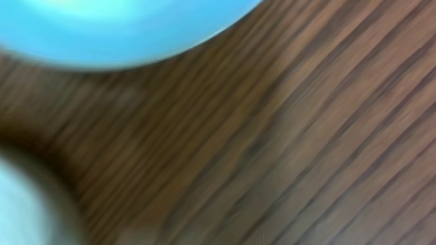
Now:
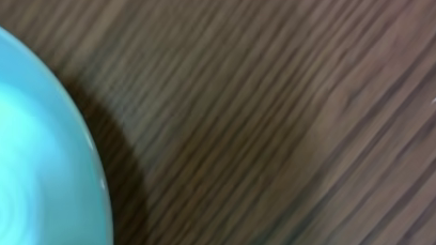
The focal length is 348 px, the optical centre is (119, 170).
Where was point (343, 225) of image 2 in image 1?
out of view
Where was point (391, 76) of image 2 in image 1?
out of view
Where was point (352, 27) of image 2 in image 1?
out of view
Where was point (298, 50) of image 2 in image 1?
out of view
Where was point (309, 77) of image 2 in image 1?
out of view
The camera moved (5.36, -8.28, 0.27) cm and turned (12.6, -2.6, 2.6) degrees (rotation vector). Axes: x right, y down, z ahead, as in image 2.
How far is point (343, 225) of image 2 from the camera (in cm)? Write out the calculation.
Same point in image 1: out of view, so can't triangulate
Depth by eye ≈ 12.1 cm
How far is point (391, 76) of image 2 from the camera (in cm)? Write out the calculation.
Same point in image 1: out of view, so can't triangulate
Depth by eye ≈ 11.7 cm
